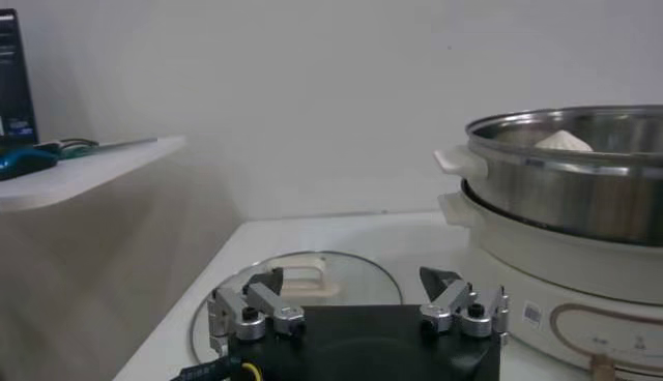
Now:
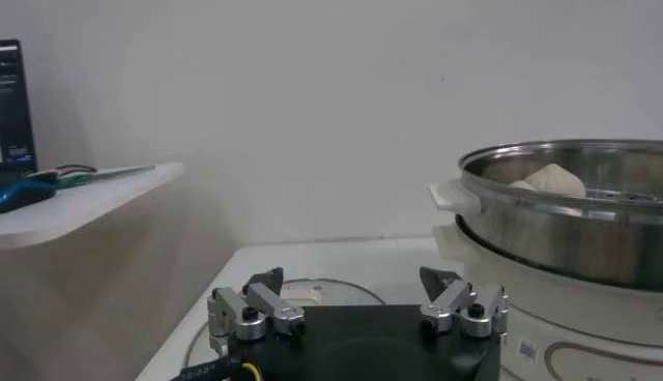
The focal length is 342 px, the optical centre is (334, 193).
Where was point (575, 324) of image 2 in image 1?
[582, 285]
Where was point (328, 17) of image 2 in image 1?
out of view
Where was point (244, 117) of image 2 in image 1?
[246, 89]
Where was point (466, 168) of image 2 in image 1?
[474, 132]
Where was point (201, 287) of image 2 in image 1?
[203, 262]
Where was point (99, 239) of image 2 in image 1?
[104, 215]
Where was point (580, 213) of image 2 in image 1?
[591, 170]
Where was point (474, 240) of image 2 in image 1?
[482, 205]
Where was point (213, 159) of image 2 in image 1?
[216, 133]
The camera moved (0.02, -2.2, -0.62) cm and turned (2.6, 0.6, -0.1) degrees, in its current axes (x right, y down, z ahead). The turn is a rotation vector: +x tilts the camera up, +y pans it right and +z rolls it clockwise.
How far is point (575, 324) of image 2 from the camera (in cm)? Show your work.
Same point in image 1: (582, 285)
Lens distortion: small
With the camera's turn undone = (582, 285) rotated by (-2.6, -0.6, 0.1) degrees = (580, 302)
Shift in y = 302 − 324 = -22 px
Pixels from centre = 302 − 193 = 109 px
Depth = (focal length × move down − pixels from centre × move ahead) ÷ shift = (342 × (-2.2) − 109 × (-0.62)) ÷ (-22) = (-752.4 − (-67.58)) ÷ (-22) = -684.82 ÷ (-22) = 31.1 cm
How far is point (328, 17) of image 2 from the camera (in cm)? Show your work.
Same point in image 1: out of view, so can't triangulate
Depth by eye ≈ 62.8 cm
